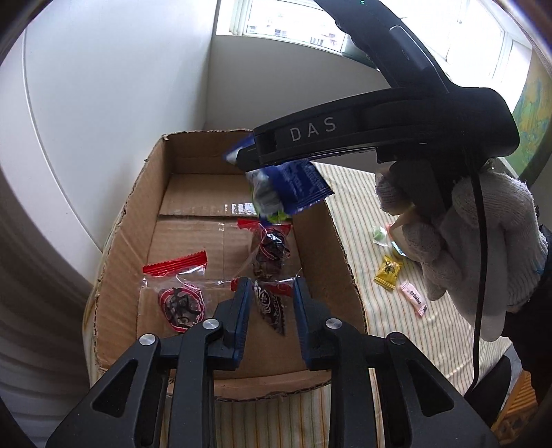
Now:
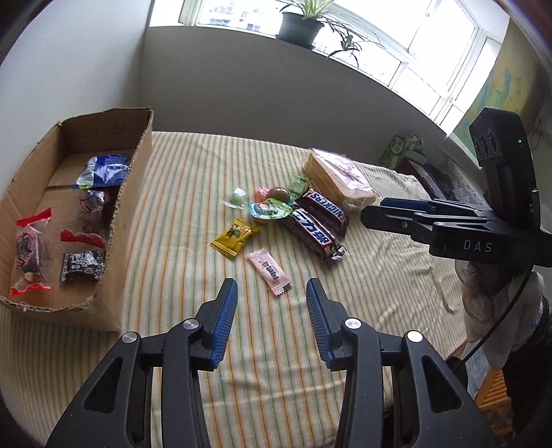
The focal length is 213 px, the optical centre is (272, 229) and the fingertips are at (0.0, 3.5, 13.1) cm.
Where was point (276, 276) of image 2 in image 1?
[419, 301]
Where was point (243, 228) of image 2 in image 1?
[394, 264]
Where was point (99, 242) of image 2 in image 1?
[289, 290]
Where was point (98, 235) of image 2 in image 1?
[285, 283]
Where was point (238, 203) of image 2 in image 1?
[382, 241]
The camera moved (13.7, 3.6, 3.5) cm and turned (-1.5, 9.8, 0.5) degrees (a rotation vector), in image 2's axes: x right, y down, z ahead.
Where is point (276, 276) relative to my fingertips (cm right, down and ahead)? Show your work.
Match in image 1: (419, 301)
Lens distortion: too large to triangulate
Estimated depth ≈ 19.3 cm
Right of the camera = (x − centre x) × depth ÷ focal length = (276 − 272) × 19.3 ÷ 213 = 0.4 cm
Down from the camera = (y − centre y) × depth ÷ focal length = (276 − 229) × 19.3 ÷ 213 = 4.3 cm
Offset = (right, down, depth) − fingertips = (0.4, 4.3, 19.3) − (0.0, 3.5, 13.1) = (0.4, 0.8, 6.2) cm
Between the fingers? no
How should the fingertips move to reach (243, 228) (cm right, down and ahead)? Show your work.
Match in image 1: (394, 264)
Lens distortion: too large to triangulate
Estimated depth ≈ 21.1 cm
Right of the camera = (x − centre x) × depth ÷ focal length = (243 − 272) × 21.1 ÷ 213 = -2.9 cm
Down from the camera = (y − centre y) × depth ÷ focal length = (228 − 229) × 21.1 ÷ 213 = -0.1 cm
Offset = (right, down, depth) − fingertips = (-2.9, -0.1, 21.1) − (0.0, 3.5, 13.1) = (-2.9, -3.6, 8.0) cm
Between the fingers? no
